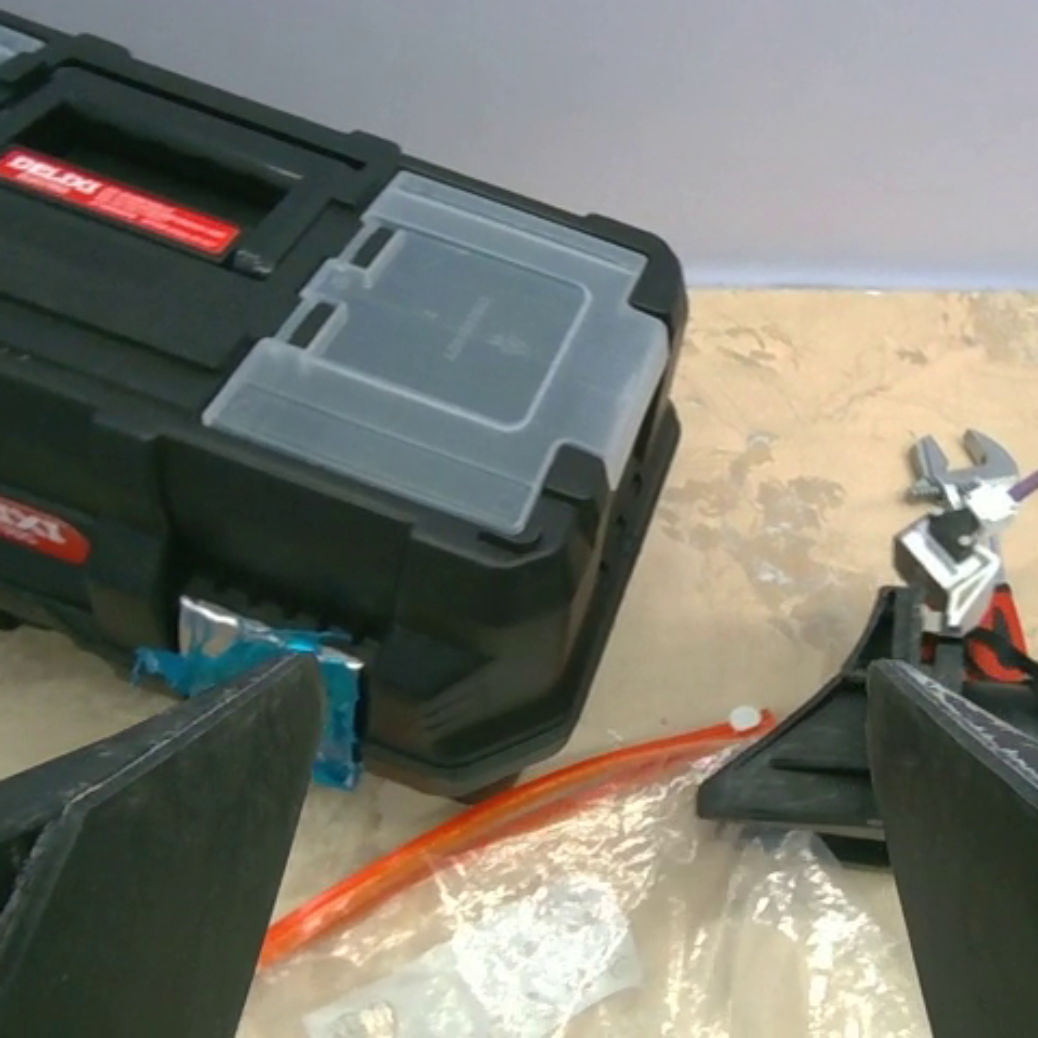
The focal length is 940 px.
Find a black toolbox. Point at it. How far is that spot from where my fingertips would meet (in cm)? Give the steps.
Where the fingertips would meet: at (590, 678), depth ≈ 14.8 cm
Black toolbox: at (150, 351), depth ≈ 28.8 cm
Forward = object depth - fingertip depth = 28.8 - 14.8 = 14.0 cm
Right of the fingertips ≈ -14.4 cm
Down from the fingertips ≈ -7.8 cm
Total distance = sqrt(forward^2 + right^2 + down^2) = sqrt(14.0^2 + (-14.4)^2 + (-7.8)^2) = 21.5 cm
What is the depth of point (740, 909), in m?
0.433
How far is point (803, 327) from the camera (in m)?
0.675
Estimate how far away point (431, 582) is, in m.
0.280
